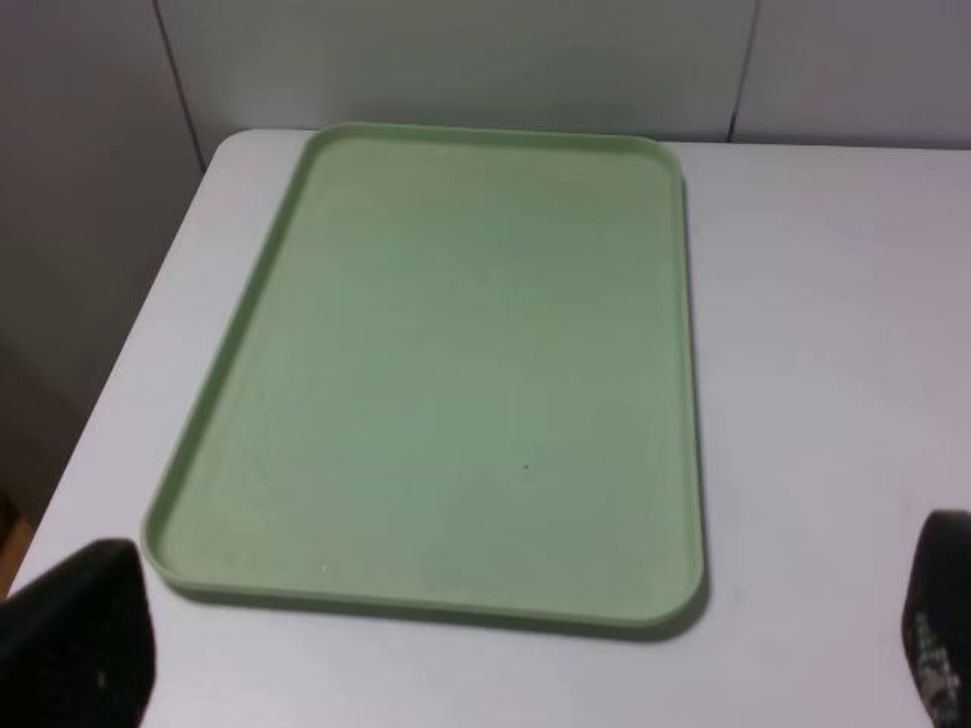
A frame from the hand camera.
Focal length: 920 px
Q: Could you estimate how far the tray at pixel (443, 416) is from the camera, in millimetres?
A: 503
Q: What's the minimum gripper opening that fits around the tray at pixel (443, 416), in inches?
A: 10.6
